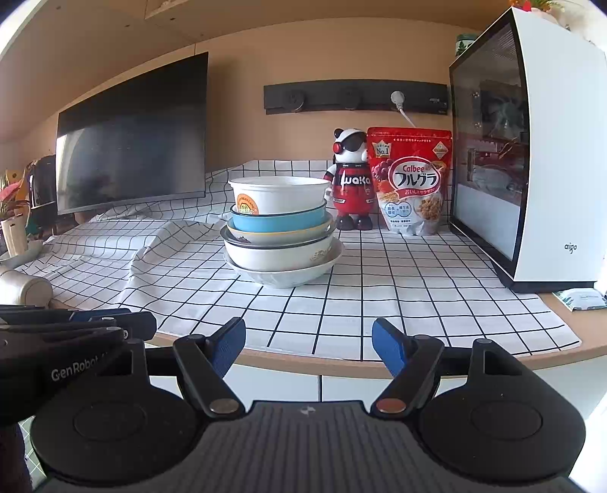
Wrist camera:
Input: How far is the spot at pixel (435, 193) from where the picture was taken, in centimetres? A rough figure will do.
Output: 60
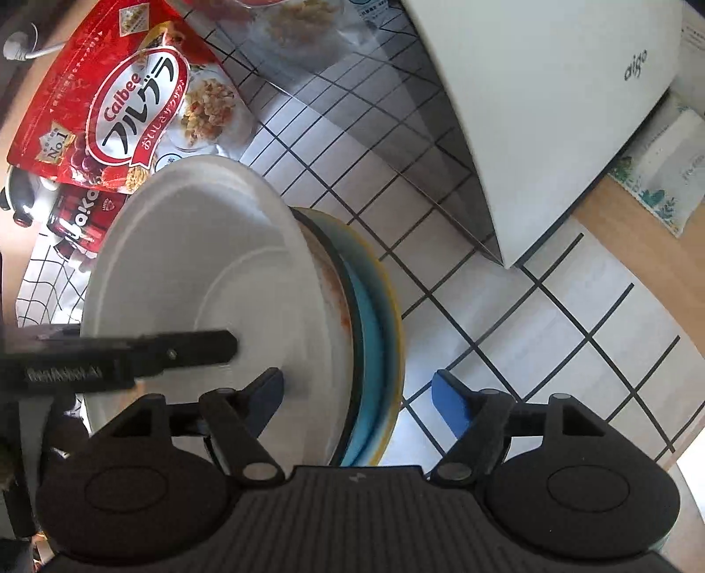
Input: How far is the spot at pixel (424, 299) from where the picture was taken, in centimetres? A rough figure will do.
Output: 18
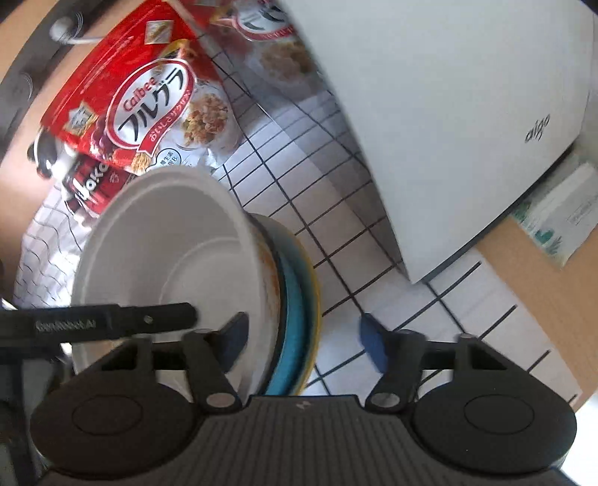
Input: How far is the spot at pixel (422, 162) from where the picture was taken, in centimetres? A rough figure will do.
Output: 9
